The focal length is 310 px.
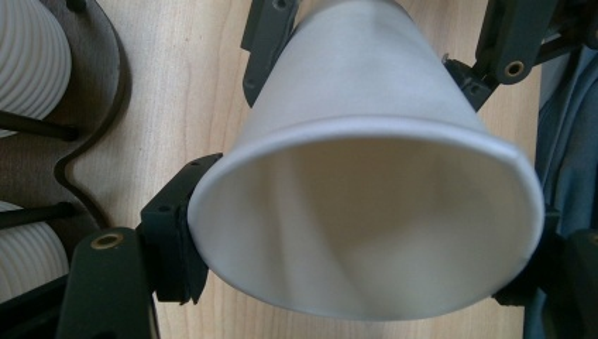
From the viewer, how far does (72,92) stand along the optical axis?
0.15 meters

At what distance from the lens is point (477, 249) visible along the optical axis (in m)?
0.07

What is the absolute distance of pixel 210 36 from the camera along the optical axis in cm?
17.8

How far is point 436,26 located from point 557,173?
0.465 feet

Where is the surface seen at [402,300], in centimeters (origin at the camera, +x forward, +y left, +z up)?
(8.2, -2.8, -3.5)

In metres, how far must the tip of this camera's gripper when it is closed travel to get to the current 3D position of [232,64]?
0.11

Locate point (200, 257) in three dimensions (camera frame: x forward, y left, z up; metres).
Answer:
(0.071, 0.023, -0.021)

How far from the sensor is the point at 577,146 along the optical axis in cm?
22.2

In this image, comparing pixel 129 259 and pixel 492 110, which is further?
pixel 492 110

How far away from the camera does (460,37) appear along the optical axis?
0.22 meters

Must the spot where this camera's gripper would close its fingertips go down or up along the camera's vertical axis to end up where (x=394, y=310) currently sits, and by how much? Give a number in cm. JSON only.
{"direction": "down", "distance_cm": 3.6}

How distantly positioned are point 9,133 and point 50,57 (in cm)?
4.2

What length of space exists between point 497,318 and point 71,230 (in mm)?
276

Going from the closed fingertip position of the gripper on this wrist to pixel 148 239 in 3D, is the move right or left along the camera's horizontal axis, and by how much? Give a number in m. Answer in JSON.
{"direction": "left", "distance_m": 0.041}

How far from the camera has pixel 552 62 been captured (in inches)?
9.95

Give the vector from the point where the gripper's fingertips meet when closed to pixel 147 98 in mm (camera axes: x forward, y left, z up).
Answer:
(57, 94, 42)

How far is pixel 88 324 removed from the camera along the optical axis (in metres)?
0.04

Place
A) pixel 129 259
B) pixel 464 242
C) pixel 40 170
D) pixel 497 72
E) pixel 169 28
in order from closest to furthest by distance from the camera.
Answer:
pixel 129 259 < pixel 464 242 < pixel 497 72 < pixel 40 170 < pixel 169 28

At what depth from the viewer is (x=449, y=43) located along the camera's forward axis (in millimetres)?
217

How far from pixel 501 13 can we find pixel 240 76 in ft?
0.43

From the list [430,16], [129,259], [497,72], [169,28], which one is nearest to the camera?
[129,259]

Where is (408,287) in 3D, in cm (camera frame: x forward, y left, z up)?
(8.3, -3.0, -3.2)

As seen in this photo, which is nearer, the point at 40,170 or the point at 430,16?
the point at 40,170

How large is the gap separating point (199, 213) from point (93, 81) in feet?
0.44

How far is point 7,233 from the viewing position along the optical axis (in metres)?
0.12

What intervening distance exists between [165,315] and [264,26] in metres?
0.16

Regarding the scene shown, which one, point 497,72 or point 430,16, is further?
point 430,16
